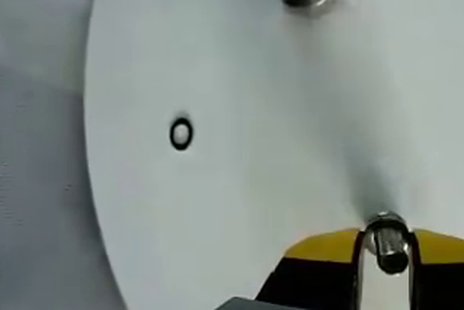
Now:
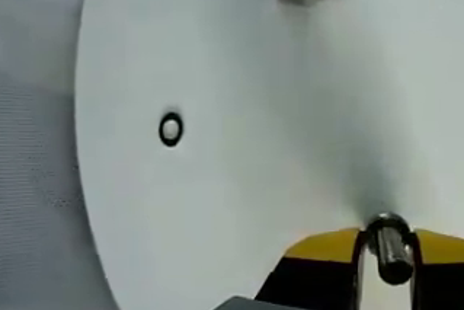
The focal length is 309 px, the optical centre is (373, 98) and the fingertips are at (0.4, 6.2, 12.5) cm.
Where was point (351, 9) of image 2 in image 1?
[355, 20]
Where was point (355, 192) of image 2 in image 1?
[355, 194]
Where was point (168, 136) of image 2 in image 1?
[179, 140]
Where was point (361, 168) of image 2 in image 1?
[362, 170]
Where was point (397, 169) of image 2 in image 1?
[396, 170]
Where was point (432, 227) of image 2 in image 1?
[431, 227]
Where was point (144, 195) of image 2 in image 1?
[153, 196]
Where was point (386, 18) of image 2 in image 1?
[388, 30]
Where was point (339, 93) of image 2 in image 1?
[343, 101]
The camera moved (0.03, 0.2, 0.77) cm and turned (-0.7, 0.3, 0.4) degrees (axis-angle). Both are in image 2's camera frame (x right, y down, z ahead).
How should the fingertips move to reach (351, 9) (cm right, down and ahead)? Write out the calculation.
In image 1: (355, 20)
Lens distortion: small
With the camera's turn undone = (355, 20) rotated by (0.7, -0.3, -0.4) degrees = (353, 16)
Shift in y = 16 - 9 = 7 px, too small to triangulate
Depth: about 16.0 cm
Right of the camera: about -1.2 cm
Down from the camera: about -4.8 cm
Offset = (right, down, depth) - fingertips = (-1.2, -4.8, 16.0) - (0.4, 6.2, 12.5) = (-1.6, -11.0, 3.5) cm
Between the fingers? no
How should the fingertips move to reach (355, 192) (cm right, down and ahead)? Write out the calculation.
In image 1: (355, 194)
Lens distortion: small
With the camera's turn undone = (355, 194) rotated by (0.7, -0.3, -0.4) degrees = (354, 190)
Shift in y = 190 - 192 = -2 px, too small to triangulate
Depth: about 13.6 cm
Right of the camera: about -0.8 cm
Down from the camera: about 4.3 cm
Offset = (right, down, depth) - fingertips = (-0.8, 4.3, 13.6) - (0.4, 6.2, 12.5) = (-1.2, -1.9, 1.1) cm
Between the fingers? no
